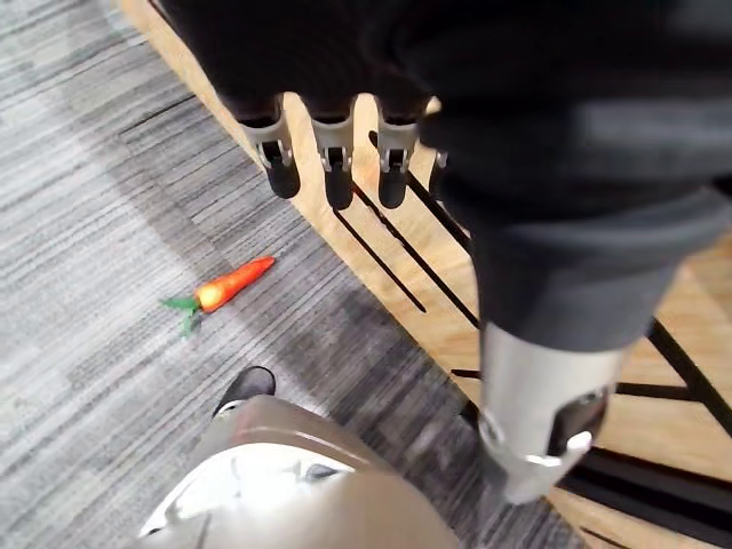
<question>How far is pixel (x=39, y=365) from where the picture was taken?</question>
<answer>~0.528 m</answer>
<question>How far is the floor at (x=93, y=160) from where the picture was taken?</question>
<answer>~0.606 m</answer>
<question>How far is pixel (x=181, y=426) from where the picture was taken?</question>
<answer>~0.562 m</answer>
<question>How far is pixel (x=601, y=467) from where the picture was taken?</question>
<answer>~0.444 m</answer>
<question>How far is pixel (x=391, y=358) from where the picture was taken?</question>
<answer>~0.683 m</answer>
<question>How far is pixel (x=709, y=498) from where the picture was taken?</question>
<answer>~0.332 m</answer>
